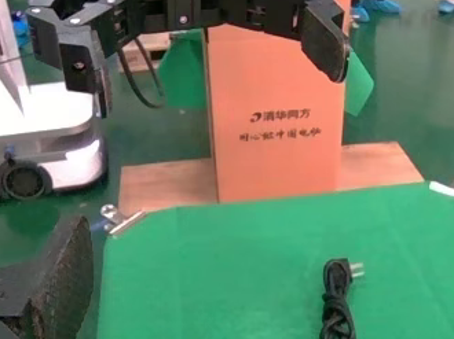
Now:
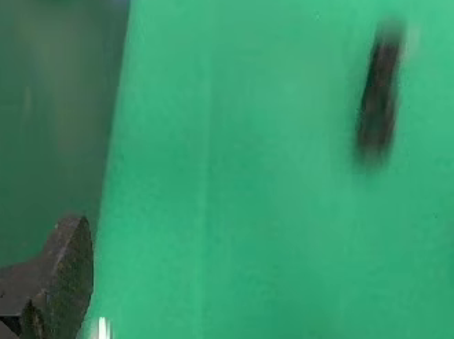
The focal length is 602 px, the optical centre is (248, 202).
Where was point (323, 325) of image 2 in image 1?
out of view
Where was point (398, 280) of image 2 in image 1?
out of view
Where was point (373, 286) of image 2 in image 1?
out of view
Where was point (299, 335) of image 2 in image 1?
out of view
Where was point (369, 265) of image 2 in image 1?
out of view
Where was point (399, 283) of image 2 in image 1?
out of view
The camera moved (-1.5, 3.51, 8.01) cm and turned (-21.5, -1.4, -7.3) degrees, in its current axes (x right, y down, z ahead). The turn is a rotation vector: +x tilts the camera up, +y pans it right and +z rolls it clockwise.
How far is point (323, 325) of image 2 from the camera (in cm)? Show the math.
In image 1: out of view, so can't triangulate
Depth by eye ~ 50.1 cm
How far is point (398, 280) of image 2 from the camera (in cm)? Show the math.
In image 1: out of view, so can't triangulate
Depth by eye ~ 52.7 cm
